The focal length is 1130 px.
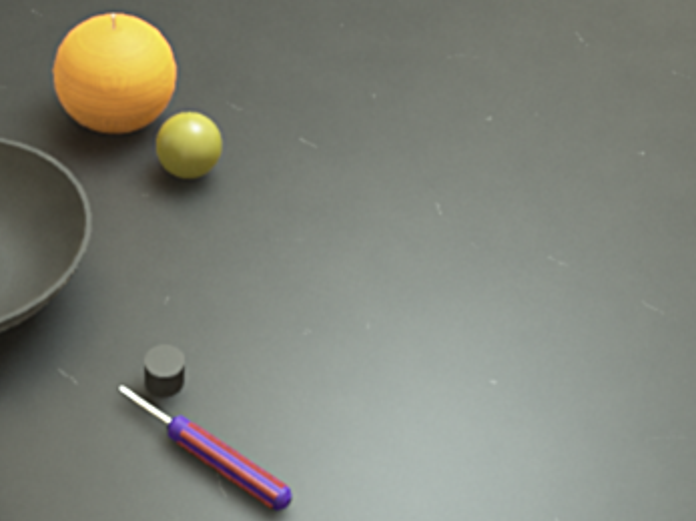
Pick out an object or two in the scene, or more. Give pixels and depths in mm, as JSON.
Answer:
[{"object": "ball", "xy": [189, 145], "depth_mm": 708}, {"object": "cap", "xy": [163, 371], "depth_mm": 607}]

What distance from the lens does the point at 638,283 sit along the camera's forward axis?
721 millimetres

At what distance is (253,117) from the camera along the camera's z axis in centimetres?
79.0

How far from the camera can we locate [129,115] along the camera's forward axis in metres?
0.72

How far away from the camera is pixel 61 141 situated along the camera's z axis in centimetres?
74.9

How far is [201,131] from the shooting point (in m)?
0.71

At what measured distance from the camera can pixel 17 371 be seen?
24.30 inches

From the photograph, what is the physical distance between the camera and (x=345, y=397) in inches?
24.92
